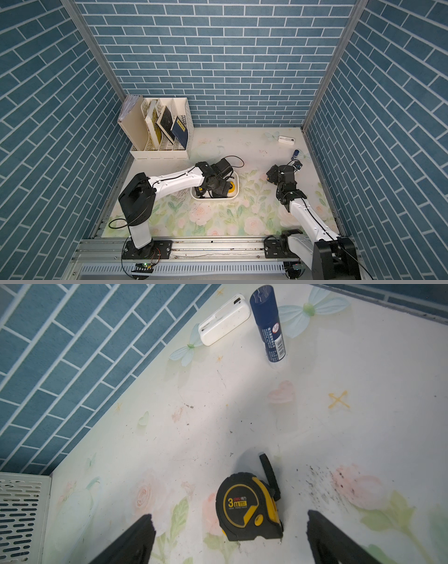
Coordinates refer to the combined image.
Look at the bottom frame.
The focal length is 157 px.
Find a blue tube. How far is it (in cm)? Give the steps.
Location: (268, 326)
Edges: (257, 326), (279, 321)
Apparent size = √((279 − 257)² + (326 − 321)²) = 23 px
Real size ≈ 2.5 cm
Depth = focal length × real size / apparent size = 157 × 2.5 / 23 = 17.1 cm
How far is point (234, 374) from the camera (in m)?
0.275
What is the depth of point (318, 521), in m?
0.081
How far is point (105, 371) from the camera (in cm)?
42.1
